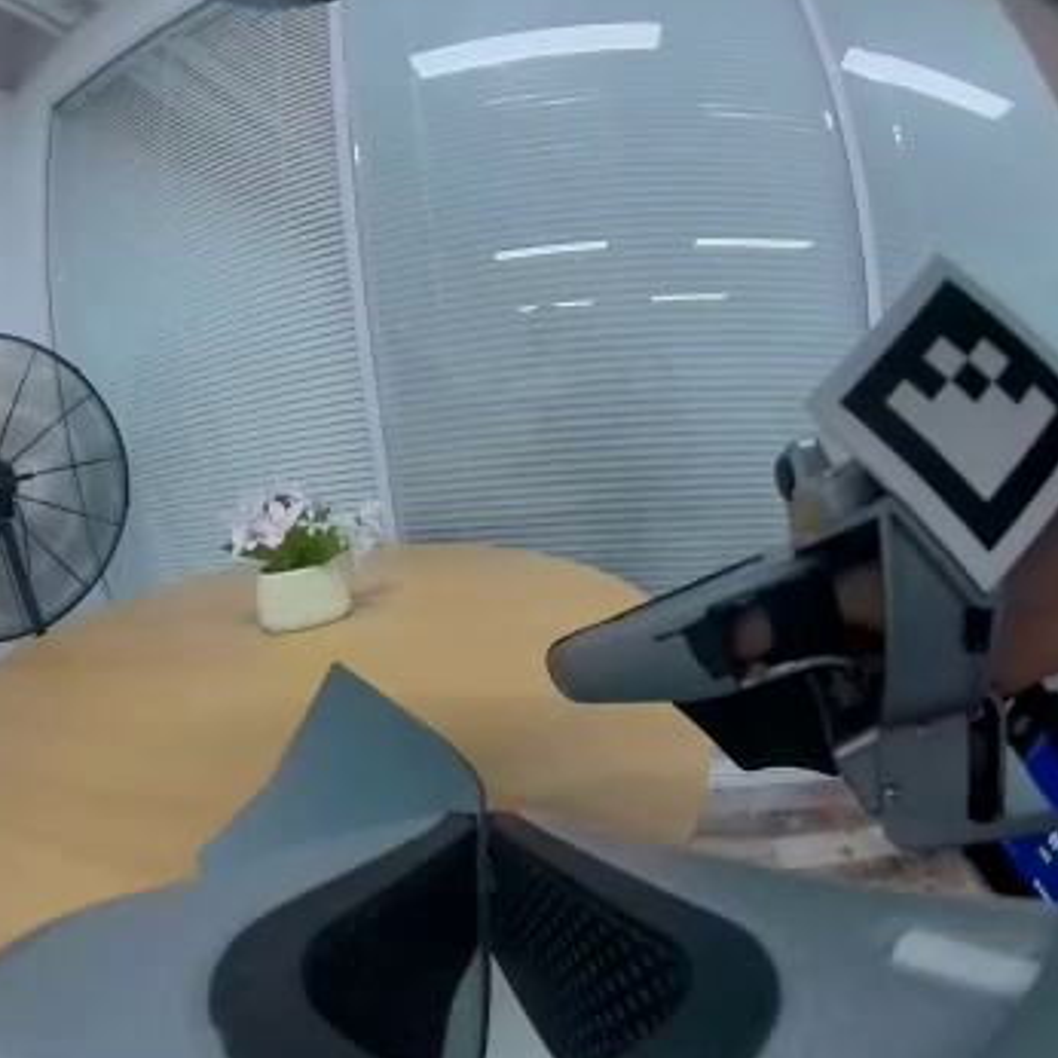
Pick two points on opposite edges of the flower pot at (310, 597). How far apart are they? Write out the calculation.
True size ≈ 11.8 cm
Edge pixels: (259, 605), (350, 590)
Size in the image = √((350 - 259)² + (605 - 590)²) = 92 px
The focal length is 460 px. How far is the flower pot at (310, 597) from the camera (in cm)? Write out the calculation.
Distance from the camera = focal length · true size / size in the image = 460 · 11.8 / 92 = 59.0 cm
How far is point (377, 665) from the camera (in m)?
0.470
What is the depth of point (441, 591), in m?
0.671
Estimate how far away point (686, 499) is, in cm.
95.1
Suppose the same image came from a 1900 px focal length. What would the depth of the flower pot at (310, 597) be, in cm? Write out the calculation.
Distance from the camera = focal length · true size / size in the image = 1900 · 11.8 / 92 = 243.7 cm
